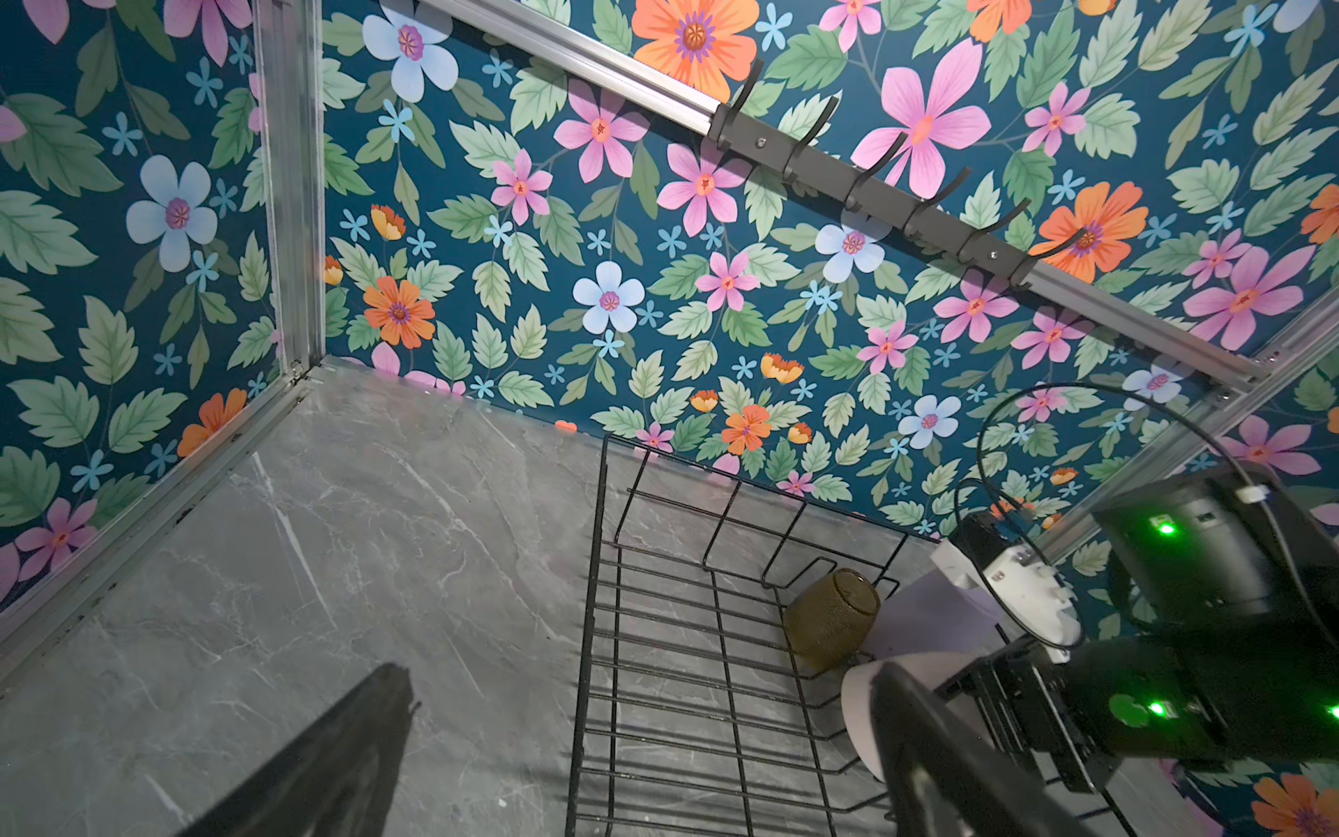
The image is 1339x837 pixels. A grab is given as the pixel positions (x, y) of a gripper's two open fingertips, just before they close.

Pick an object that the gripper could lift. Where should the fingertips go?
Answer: [[803, 577], [871, 651]]

